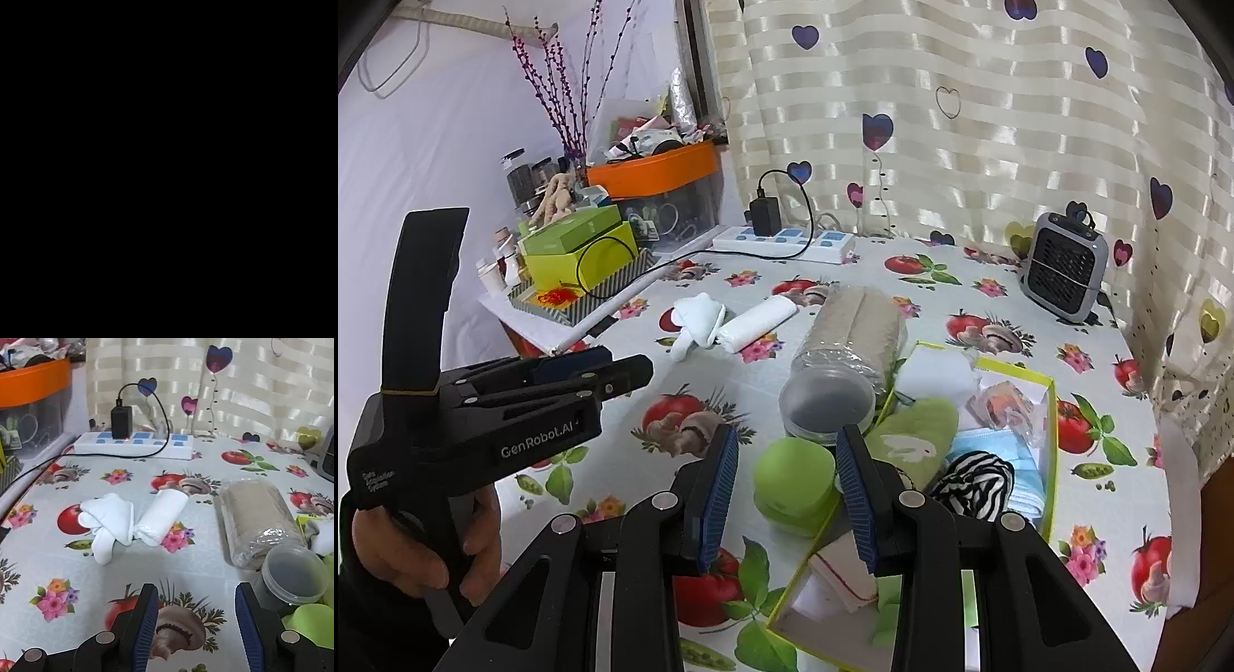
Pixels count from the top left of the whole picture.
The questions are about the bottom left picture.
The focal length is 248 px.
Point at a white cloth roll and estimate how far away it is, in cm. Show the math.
Location: (161, 514)
Edges: (148, 507), (173, 525)
Size in the image = √((173 - 148)² + (525 - 507)²) = 31 px
Physical size ≈ 4.0 cm
Depth = focal length × physical size / size in the image = 248 × 4.0 / 31 = 32.0 cm
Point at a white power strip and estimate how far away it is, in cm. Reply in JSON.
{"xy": [134, 444], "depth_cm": 47.0}
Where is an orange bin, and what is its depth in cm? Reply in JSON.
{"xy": [14, 386], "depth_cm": 32.7}
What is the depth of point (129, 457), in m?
0.477
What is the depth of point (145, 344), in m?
0.424
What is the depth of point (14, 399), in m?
0.346
